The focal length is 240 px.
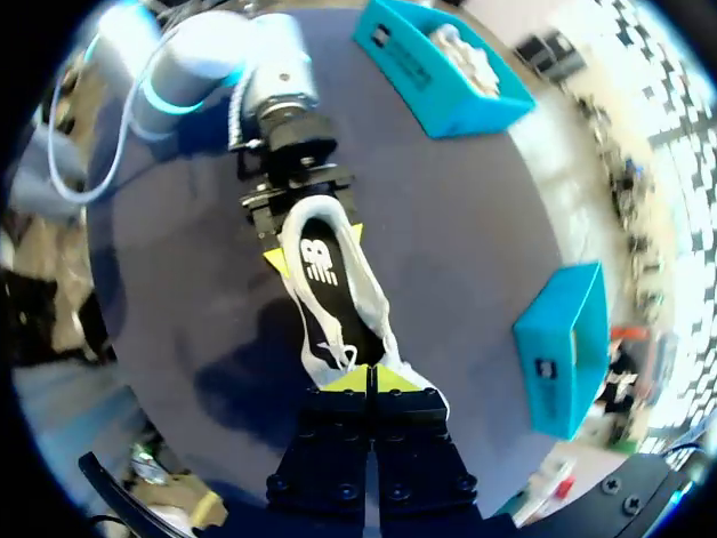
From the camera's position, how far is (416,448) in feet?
0.196

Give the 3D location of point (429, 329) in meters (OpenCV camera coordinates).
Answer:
(0.110, 0.093, 0.352)

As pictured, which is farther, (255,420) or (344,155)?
(344,155)

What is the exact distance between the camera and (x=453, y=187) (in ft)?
1.311

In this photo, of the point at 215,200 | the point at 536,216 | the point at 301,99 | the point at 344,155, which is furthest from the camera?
the point at 536,216

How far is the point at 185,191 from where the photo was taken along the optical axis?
265 mm

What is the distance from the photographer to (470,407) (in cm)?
36.2

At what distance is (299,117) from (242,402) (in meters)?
0.340

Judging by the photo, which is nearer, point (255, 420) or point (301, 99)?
point (301, 99)

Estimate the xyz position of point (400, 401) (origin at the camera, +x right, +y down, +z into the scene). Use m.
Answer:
(0.015, 0.050, 0.081)

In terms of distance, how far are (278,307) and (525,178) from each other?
2.122ft

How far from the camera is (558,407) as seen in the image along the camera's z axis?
32.4 centimetres

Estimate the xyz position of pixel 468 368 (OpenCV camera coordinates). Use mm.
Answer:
(194, 176, 368)

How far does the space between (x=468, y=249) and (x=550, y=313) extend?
224mm

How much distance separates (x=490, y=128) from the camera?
0.430 metres

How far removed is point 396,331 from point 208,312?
0.261 m

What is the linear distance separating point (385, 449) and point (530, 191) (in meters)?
0.671

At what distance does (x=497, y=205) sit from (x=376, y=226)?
0.291 m

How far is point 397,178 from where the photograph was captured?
36.5 centimetres

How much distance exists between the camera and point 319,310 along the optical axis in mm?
215

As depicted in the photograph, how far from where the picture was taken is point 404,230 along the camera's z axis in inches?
14.07

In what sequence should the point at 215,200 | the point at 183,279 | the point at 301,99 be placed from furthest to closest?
the point at 215,200 > the point at 183,279 > the point at 301,99

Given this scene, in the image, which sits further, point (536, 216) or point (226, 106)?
point (536, 216)
